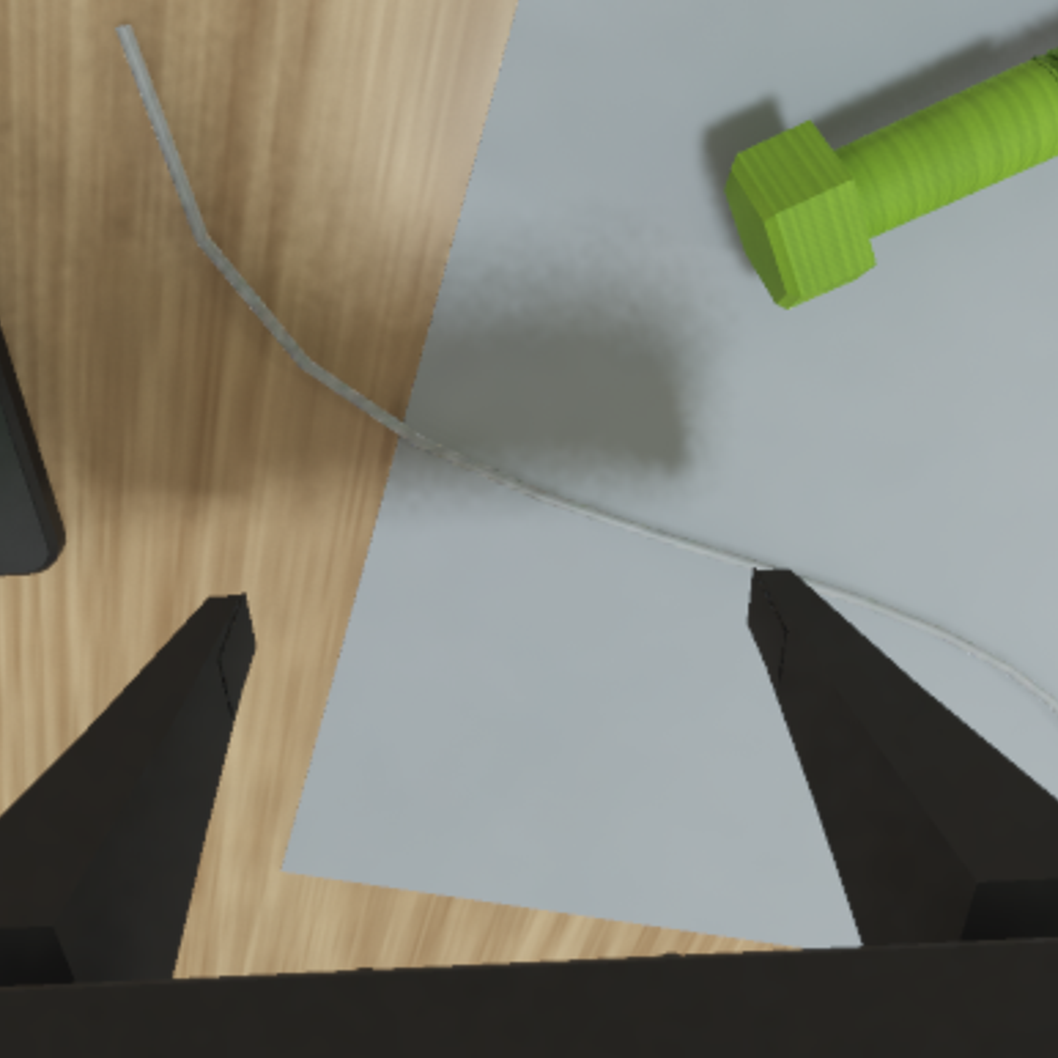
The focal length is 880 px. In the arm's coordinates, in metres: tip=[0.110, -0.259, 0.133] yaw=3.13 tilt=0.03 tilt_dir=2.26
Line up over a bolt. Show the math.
Bolt: at (1037, 111)
Going straight down, the gripper lands at: (490, 489)
Error right in the image ≈ 0.105 m
Error up in the image ≈ 0.089 m
Image right, in the arm's axes = (cos(yaw), sin(yaw)) = (cos(3.13), sin(3.13)) = (-1.000, 0.012)
Image up, in the arm's axes = (-sin(yaw), cos(yaw)) = (-0.012, -1.000)
Move = error right * image right + error up * image up = 0.105 * (-1.000, 0.012) + 0.089 * (-0.012, -1.000) = (-0.106, -0.088) m
Target = tip + move = (0.110, -0.259) + (-0.106, -0.088) = (0.004, -0.347) m
Distance to move = sqrt((-0.106)^2 + (-0.088)^2) = 0.138 m
Lined up before the move (within 0.02 m)? 0.138 >= 0.02, so no
